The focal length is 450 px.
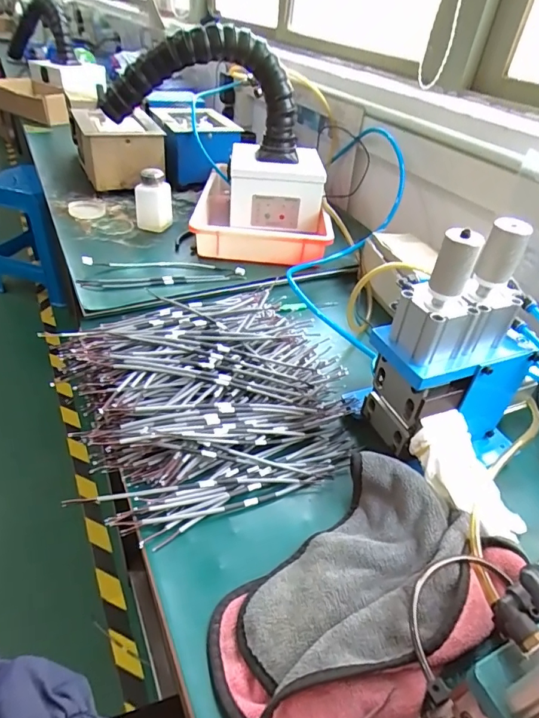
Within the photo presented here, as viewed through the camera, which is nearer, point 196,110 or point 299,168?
point 299,168

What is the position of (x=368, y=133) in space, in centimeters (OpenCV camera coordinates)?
(19.5, -44.6, 89.2)

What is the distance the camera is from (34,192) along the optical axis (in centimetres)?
168.7

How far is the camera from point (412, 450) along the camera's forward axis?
456 millimetres

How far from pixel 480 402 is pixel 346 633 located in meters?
0.283

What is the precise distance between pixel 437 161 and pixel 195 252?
502 mm

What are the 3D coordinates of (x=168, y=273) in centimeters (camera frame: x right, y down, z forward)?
(-16.8, -14.1, 74.8)

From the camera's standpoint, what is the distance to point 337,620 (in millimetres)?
338

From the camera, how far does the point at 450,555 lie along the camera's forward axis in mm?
370

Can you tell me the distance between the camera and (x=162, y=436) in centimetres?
44.2

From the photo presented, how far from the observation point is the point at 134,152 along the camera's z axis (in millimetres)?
934

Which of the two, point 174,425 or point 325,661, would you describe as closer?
point 325,661

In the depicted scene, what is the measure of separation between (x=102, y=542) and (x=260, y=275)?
840 millimetres

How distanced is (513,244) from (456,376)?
123mm

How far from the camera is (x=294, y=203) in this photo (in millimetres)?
839

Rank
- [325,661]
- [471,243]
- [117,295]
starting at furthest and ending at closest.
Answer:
1. [117,295]
2. [471,243]
3. [325,661]

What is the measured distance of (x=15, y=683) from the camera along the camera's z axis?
0.281 m

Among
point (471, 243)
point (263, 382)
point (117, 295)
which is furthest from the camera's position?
point (117, 295)

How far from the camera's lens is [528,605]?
0.738ft

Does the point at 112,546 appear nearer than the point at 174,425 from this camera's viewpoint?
No

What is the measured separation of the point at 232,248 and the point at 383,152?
14.82 inches

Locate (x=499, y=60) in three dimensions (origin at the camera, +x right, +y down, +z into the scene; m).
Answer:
(0.397, -0.517, 0.780)

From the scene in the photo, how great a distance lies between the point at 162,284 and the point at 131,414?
291 millimetres
